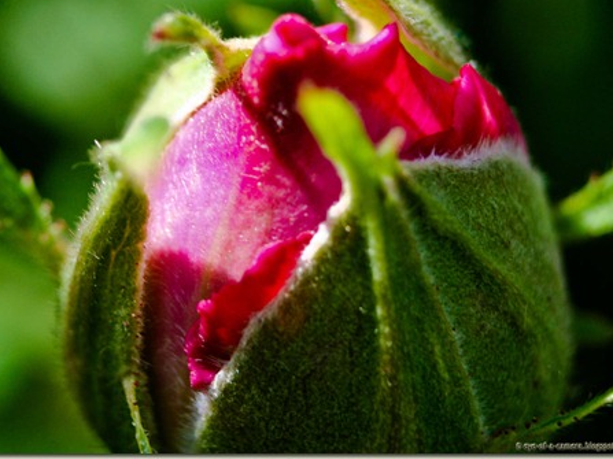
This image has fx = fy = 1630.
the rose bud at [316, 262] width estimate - 1.6 centimeters
